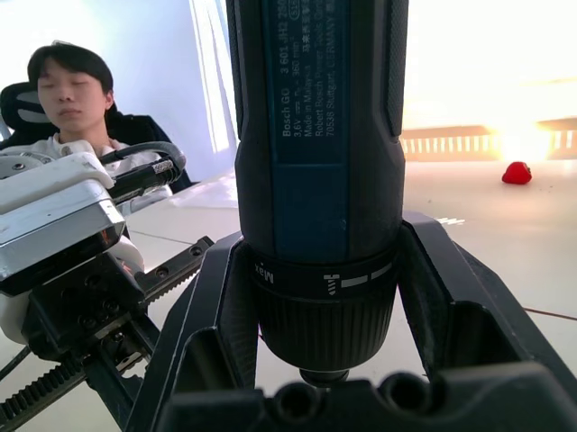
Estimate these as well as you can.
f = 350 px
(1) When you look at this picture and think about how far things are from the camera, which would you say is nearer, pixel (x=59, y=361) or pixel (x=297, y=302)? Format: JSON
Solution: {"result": "pixel (x=297, y=302)"}
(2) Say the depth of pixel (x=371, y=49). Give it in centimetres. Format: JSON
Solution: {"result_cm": 6.1}
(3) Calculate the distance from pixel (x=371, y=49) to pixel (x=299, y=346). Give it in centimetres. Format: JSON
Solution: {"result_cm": 6.6}
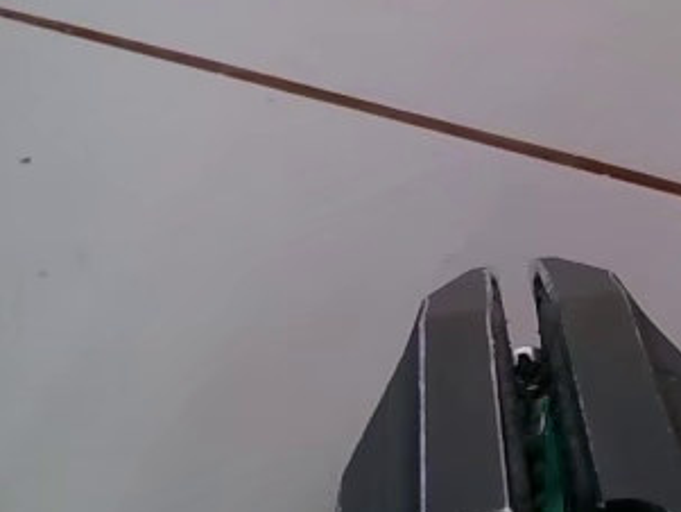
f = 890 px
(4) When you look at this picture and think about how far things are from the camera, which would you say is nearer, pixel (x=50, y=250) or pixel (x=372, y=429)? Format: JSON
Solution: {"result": "pixel (x=372, y=429)"}
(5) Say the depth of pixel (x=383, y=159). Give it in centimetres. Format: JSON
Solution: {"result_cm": 16.0}
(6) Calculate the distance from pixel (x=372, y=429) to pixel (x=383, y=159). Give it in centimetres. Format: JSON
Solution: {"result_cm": 9.2}
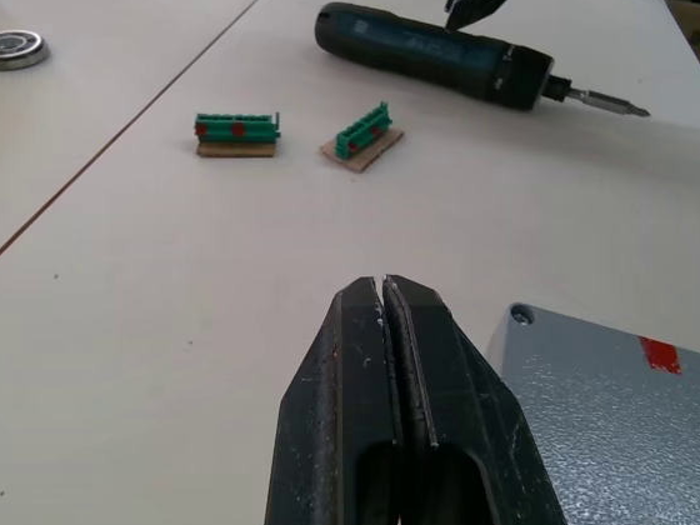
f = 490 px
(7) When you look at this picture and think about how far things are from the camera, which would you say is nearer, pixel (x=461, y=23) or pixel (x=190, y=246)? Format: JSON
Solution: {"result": "pixel (x=190, y=246)"}
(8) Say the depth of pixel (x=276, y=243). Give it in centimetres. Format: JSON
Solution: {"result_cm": 23.1}
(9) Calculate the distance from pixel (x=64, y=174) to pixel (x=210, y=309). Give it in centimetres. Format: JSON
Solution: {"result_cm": 12.5}
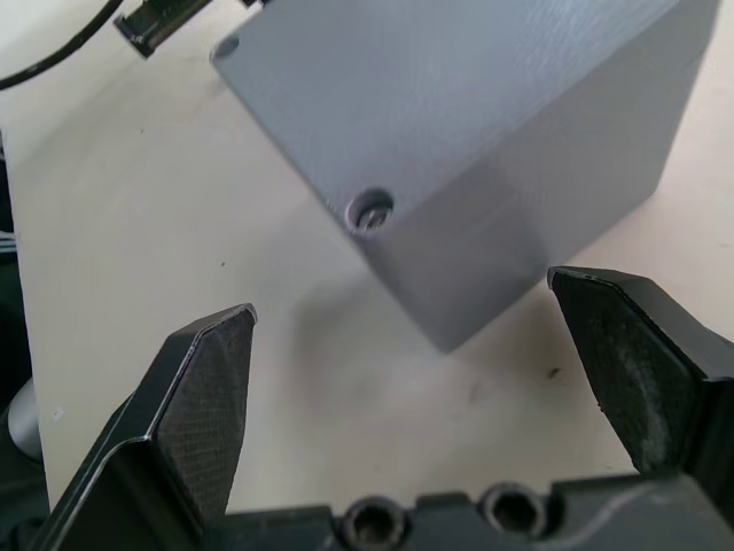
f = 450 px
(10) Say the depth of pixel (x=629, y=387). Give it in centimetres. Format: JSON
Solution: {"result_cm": 7.4}
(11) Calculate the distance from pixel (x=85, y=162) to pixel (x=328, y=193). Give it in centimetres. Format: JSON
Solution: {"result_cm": 20.0}
